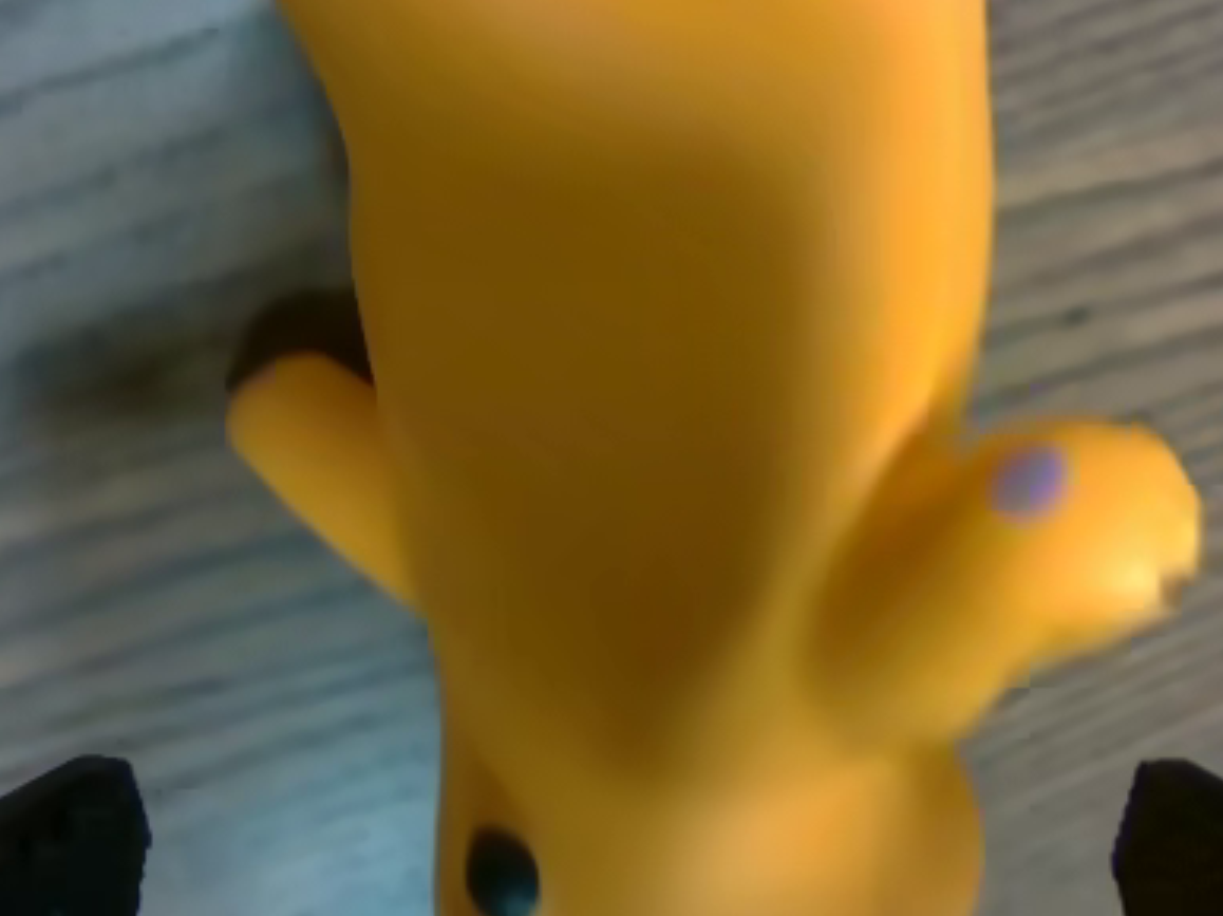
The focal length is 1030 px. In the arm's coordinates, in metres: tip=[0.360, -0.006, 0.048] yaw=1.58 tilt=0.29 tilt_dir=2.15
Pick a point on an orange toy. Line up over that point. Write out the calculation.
Orange toy: at (739, 587)
Going straight down, the gripper lands at: (612, 820)
Gap right in the image ~ 0.008 m
Gap up in the image ~ 0.026 m
Image right, in the arm's axes = (cos(yaw), sin(yaw)) = (cos(1.58), sin(1.58)) = (-0.009, 1.000)
Image up, in the arm's axes = (-sin(yaw), cos(yaw)) = (-1.000, -0.009)
Move = gap right * image right + gap up * image up = 0.008 * (-0.009, 1.000) + 0.026 * (-1.000, -0.009) = (-0.026, 0.008) m
Goal = tip + move = (0.360, -0.006) + (-0.026, 0.008) = (0.334, 0.002) m
Length of the move = sqrt((-0.026)**2 + 0.008**2) = 0.027 m
Lined up to begin with (within 0.02 m)? 0.027 >= 0.02, so no
